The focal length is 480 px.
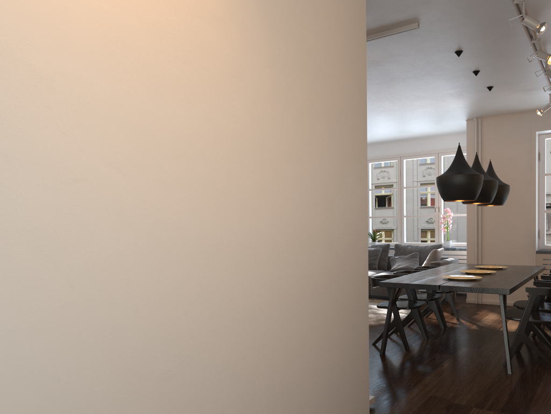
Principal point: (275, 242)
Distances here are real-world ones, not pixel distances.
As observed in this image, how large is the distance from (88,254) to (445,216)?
766 cm

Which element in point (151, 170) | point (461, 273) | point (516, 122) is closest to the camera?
point (151, 170)

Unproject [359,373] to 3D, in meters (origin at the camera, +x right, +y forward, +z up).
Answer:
(0.47, 2.68, -0.74)

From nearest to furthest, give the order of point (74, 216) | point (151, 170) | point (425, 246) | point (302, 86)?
point (74, 216) → point (151, 170) → point (302, 86) → point (425, 246)

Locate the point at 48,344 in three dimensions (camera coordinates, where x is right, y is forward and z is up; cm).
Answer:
(-57, 120, -26)

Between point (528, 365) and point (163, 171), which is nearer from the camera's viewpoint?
point (163, 171)

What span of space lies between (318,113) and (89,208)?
4.40 feet

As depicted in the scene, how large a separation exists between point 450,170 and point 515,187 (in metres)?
3.14

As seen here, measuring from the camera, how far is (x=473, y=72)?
498 centimetres

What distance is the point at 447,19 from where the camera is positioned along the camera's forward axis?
12.2ft

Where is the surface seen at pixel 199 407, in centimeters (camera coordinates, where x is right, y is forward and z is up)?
(-26, 164, -57)

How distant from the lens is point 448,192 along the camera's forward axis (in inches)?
171

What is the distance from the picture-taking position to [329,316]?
7.86 feet

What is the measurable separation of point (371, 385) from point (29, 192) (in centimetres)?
298

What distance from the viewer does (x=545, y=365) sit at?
4.00 metres

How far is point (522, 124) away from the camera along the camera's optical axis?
681 cm

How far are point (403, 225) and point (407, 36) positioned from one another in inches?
203

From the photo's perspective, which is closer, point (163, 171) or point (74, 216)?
point (74, 216)

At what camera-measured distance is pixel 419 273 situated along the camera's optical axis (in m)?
5.13

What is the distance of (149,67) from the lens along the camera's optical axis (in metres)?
1.46

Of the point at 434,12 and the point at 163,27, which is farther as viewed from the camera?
the point at 434,12

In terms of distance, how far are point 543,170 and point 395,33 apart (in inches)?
165

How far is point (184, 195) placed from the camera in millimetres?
1579
